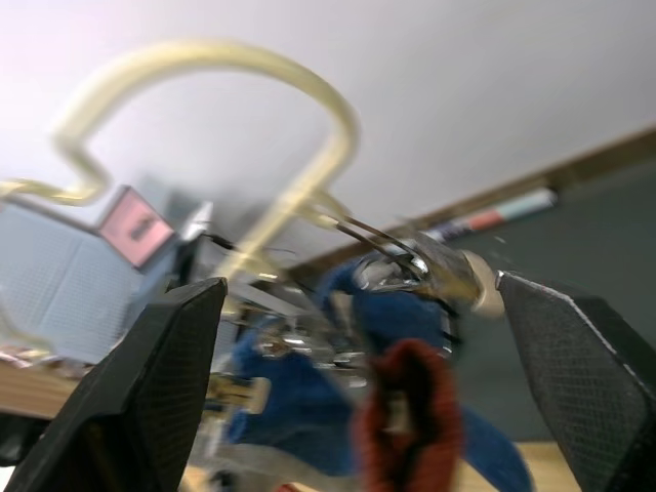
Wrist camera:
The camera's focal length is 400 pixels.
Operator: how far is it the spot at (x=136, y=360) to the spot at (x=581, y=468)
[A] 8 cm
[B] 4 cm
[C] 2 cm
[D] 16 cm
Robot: [A] 8 cm
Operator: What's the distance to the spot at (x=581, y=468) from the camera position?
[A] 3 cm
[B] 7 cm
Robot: [B] 7 cm
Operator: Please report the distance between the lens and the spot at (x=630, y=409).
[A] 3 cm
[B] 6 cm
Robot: [B] 6 cm
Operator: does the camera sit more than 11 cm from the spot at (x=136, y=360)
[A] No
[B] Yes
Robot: [A] No
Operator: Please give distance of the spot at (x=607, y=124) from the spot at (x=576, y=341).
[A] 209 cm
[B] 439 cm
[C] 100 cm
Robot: [C] 100 cm
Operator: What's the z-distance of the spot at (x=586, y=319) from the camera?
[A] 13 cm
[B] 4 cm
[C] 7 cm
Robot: [C] 7 cm
